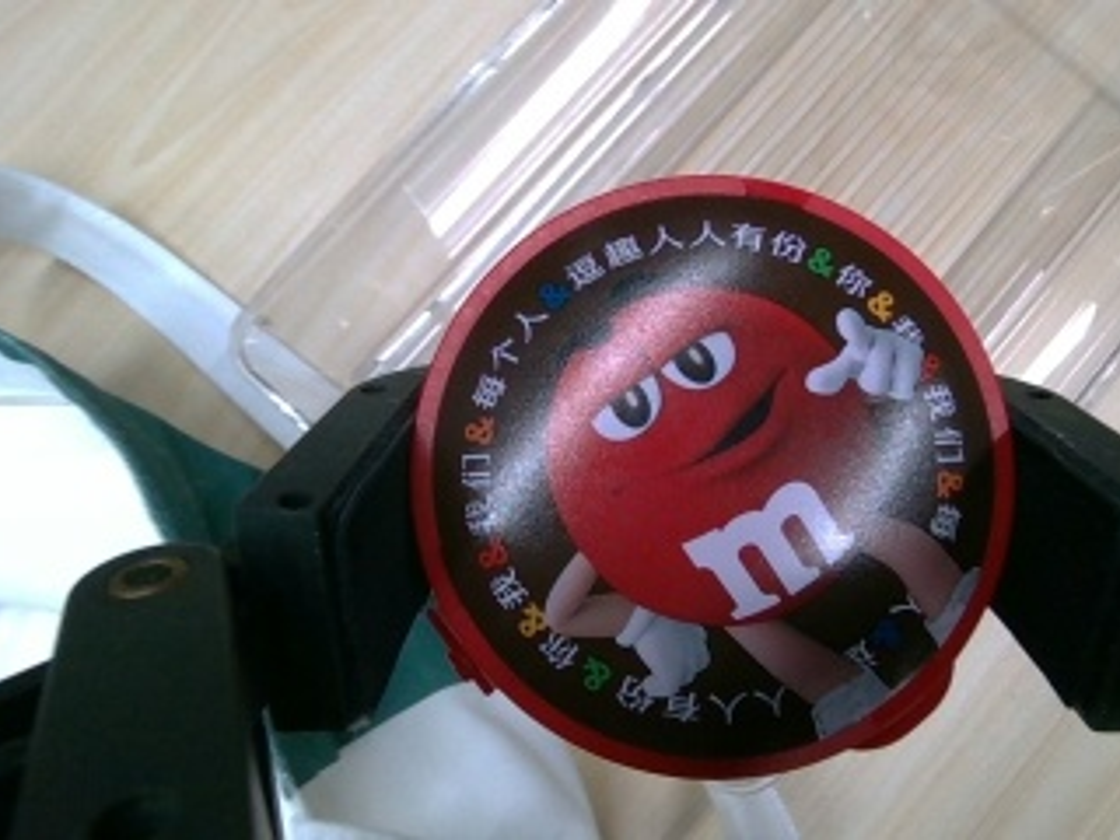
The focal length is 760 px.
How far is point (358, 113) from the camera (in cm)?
25.4
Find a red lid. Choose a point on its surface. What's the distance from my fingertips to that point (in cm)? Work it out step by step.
Where the fingertips would meet: pixel (715, 433), depth ≈ 11.2 cm
Red lid: pixel (712, 481), depth ≈ 8.3 cm
Ahead = object depth - fingertip depth = 8.3 - 11.2 = -2.9 cm
Right of the fingertips ≈ -0.3 cm
Down from the fingertips ≈ 0.5 cm
Total distance = √(ahead² + right² + down²) = √((-2.9)² + (-0.3)² + 0.5²) = 3.0 cm
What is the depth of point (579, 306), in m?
0.08
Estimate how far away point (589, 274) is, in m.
0.08
